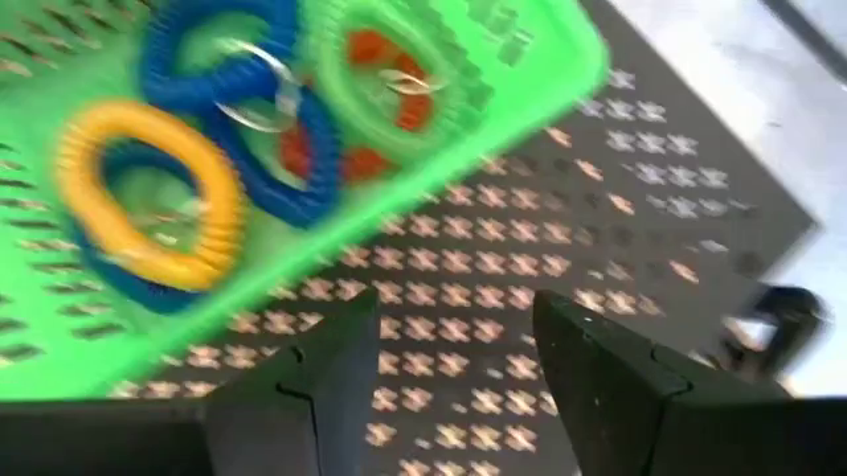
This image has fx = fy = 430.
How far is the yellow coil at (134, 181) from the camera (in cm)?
11.7
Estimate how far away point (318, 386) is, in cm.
6.0
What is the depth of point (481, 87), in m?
0.126
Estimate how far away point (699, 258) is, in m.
0.151
